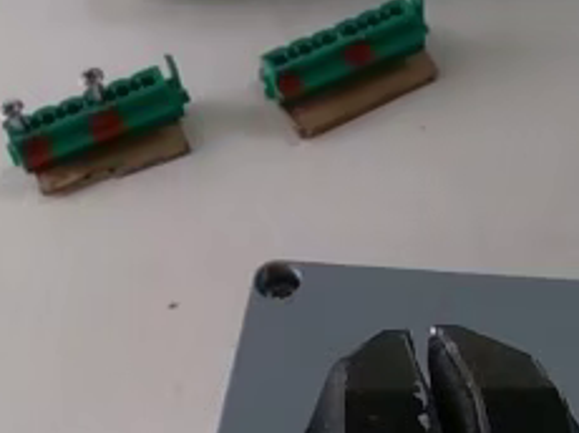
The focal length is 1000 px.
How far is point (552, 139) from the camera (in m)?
0.257
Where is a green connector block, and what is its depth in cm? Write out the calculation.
Location: (388, 33)
Edge pixels: (265, 85), (424, 16)
Apparent size = √((424 - 265)² + (85 - 16)²) = 173 px
True size ≈ 4.7 cm
Distance = focal length · true size / apparent size = 1000 · 4.7 / 173 = 27.2 cm
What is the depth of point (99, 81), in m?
0.257
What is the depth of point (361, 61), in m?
0.265
